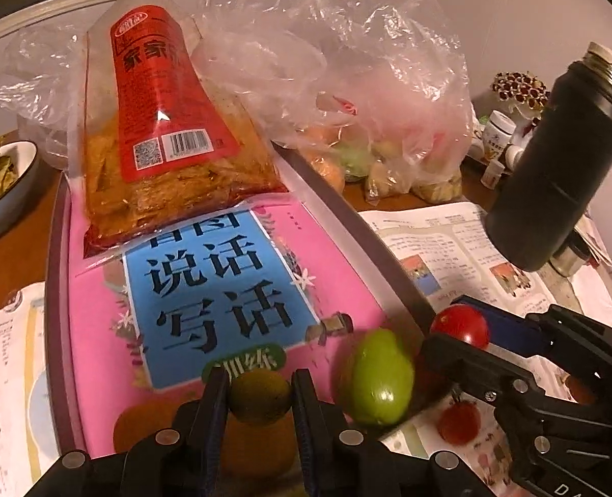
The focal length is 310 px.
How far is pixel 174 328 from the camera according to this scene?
7.02 inches

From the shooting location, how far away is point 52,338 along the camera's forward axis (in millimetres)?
130

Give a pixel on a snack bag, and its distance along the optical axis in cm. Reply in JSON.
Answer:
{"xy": [167, 152], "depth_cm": 20.9}

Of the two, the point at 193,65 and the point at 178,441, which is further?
the point at 193,65

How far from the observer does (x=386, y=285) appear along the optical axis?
8.86 inches

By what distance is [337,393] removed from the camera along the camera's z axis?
170 mm

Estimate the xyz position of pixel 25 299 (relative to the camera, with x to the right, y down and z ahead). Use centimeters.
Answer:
(-22.1, 3.1, 17.2)

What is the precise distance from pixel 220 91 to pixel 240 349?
21.5 cm

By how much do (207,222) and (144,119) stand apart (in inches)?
4.02

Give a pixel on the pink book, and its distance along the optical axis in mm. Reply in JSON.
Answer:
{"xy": [101, 355], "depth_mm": 153}

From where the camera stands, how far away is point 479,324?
0.13 meters

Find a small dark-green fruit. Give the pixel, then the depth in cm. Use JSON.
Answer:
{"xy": [260, 395], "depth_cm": 10.1}

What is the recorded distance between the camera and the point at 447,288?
0.852ft

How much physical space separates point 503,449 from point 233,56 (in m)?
0.38

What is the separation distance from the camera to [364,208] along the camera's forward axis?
1.064 ft

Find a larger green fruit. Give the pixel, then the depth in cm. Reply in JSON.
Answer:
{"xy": [379, 378], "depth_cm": 14.1}

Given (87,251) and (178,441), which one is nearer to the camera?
(178,441)

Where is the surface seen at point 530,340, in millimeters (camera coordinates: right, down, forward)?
(120, 41, 128)

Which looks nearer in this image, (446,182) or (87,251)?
(87,251)

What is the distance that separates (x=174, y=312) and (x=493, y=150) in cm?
56.0

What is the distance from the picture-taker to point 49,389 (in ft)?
0.35
